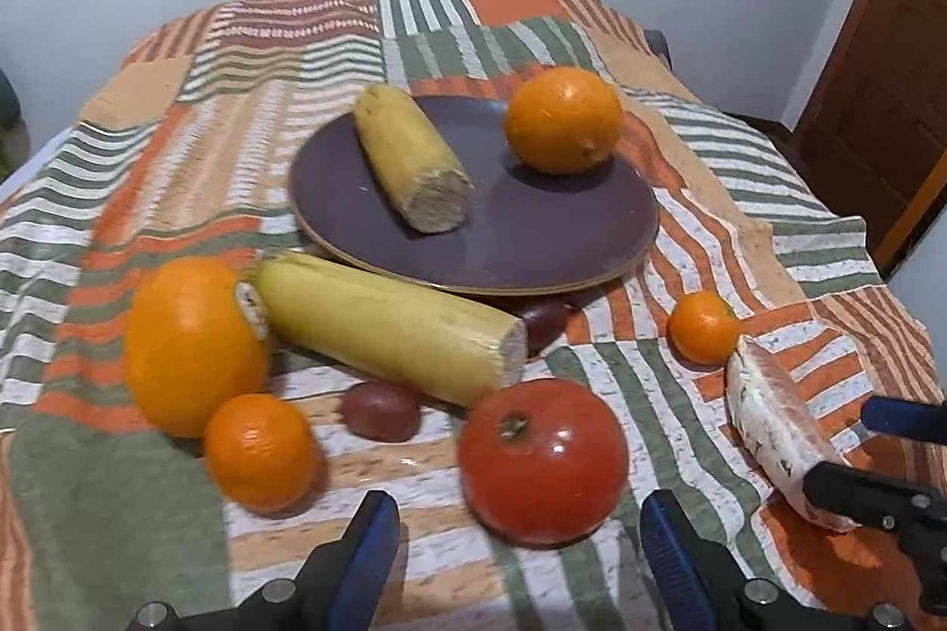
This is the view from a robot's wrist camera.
To grasp the red tomato at (544, 464), the gripper must open about 0.046m.
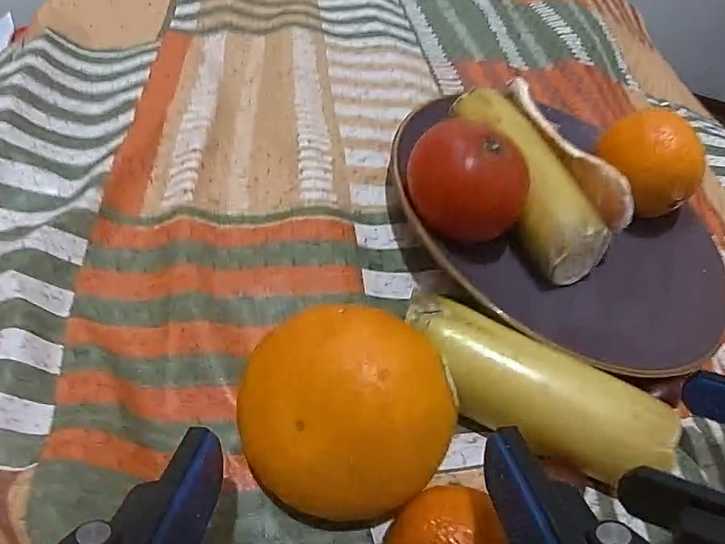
To grasp the tomato at (468, 180), the gripper must open about 0.049m.
